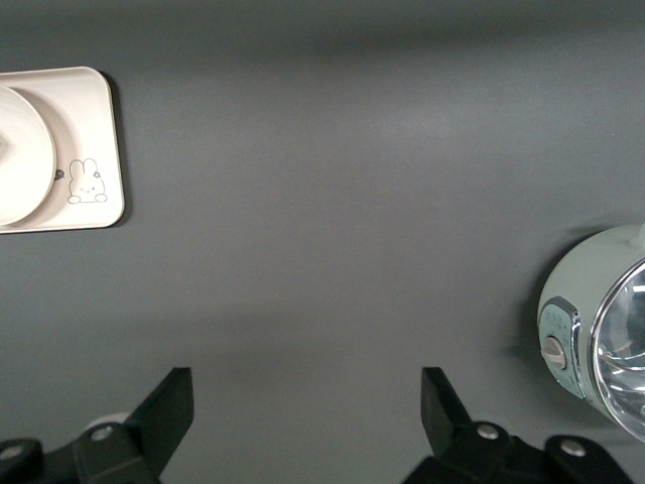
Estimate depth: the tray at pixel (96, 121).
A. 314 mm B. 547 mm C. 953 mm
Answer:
B
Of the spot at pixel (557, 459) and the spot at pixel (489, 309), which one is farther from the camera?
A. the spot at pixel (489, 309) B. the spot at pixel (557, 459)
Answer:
A
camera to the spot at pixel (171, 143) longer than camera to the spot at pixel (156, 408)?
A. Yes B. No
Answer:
A
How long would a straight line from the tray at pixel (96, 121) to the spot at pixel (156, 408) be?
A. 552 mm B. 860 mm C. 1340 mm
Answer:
A
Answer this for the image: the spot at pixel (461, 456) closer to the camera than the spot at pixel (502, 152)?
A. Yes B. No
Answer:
A
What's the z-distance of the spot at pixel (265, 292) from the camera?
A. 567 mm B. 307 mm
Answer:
A
